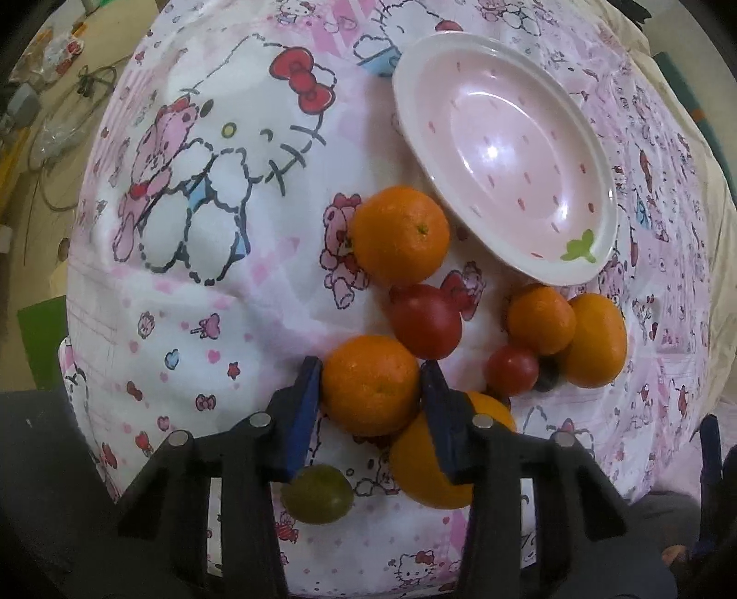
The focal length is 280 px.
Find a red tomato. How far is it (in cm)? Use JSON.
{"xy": [425, 320], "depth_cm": 12.0}
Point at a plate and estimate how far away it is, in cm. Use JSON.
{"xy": [594, 272], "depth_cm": 14.5}
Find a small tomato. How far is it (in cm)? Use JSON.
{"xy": [511, 368], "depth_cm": 13.2}
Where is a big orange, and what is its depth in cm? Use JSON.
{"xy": [429, 464], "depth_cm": 9.6}
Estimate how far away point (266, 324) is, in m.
0.11
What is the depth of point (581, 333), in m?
0.13
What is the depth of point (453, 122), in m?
0.15
